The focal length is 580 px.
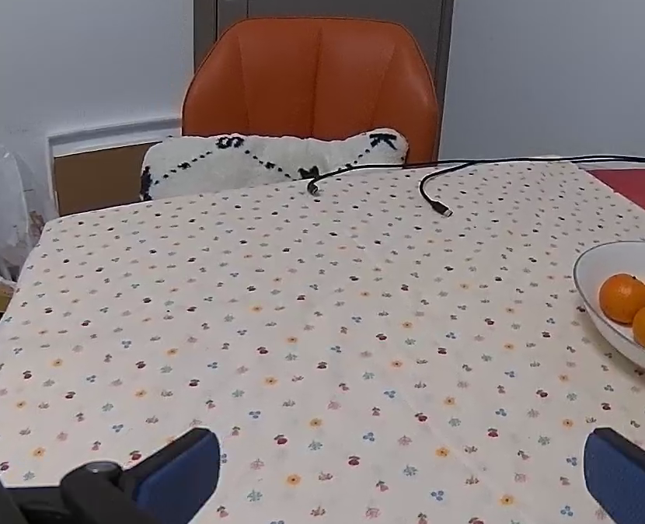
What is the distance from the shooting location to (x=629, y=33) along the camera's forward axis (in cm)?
116.3

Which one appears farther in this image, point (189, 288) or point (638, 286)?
point (189, 288)

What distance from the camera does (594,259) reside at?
1.532 ft

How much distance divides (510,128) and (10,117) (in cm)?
157.4

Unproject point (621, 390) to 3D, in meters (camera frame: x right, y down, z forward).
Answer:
(0.211, 0.091, 0.365)

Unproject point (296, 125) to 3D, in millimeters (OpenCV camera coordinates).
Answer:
(-55, -266, 1115)

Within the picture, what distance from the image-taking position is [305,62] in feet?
3.564

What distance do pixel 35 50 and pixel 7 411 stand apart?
5.135ft

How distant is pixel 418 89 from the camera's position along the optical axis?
3.329ft

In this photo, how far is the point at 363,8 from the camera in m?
1.812

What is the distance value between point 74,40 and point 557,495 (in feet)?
5.820

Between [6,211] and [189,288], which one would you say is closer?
[189,288]

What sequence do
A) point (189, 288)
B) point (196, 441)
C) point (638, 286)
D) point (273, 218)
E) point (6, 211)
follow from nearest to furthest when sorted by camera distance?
point (196, 441) < point (638, 286) < point (189, 288) < point (273, 218) < point (6, 211)

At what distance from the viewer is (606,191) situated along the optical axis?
27.84 inches

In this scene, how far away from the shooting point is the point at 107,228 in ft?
1.953

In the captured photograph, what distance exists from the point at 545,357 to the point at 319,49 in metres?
0.860

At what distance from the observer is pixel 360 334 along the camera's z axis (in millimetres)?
429

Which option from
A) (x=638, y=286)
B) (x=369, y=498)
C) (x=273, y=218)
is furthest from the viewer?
(x=273, y=218)

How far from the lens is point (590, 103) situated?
4.378ft

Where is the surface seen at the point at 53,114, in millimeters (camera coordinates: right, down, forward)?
(-863, -468, 1654)

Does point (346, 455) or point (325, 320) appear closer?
point (346, 455)

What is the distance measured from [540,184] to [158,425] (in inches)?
22.45

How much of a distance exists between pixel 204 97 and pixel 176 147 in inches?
4.31
